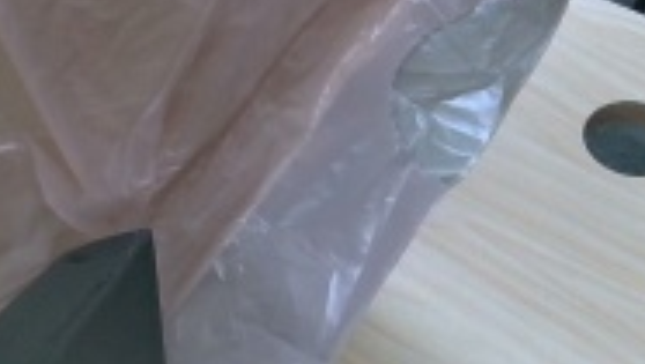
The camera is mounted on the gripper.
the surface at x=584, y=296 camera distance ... 0.33 m
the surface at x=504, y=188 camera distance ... 0.37 m
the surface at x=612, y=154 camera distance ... 0.37 m
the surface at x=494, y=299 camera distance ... 0.33 m
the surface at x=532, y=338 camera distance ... 0.32 m
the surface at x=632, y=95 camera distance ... 0.39 m
